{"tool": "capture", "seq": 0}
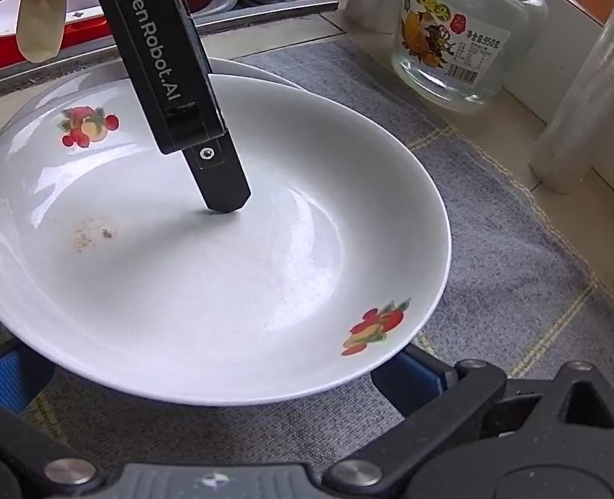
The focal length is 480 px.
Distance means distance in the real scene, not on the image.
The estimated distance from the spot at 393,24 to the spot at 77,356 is 40.1 cm.
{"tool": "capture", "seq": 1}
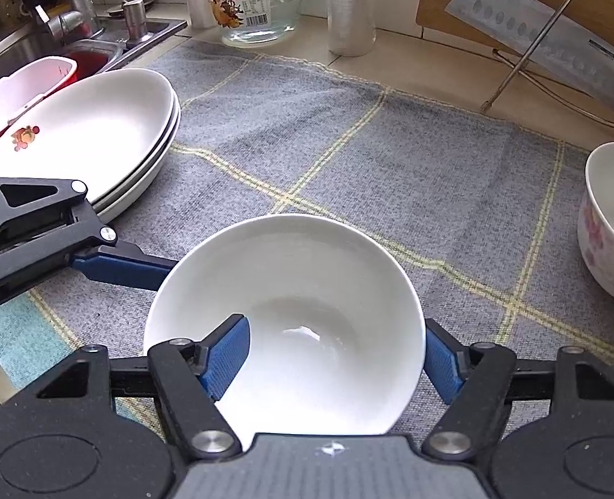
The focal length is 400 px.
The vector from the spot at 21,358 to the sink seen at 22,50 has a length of 87.8 cm.
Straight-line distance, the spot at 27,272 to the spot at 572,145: 35.7 cm.
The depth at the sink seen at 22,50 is 69.0 cm.
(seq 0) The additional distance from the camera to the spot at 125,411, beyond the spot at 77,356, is 6.6 cm.
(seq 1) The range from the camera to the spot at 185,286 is 15.5 cm.
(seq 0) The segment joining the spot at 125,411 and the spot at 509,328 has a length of 19.4 cm.
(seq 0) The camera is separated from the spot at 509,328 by 24.6 cm.
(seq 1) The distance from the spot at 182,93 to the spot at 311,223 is 26.8 cm.
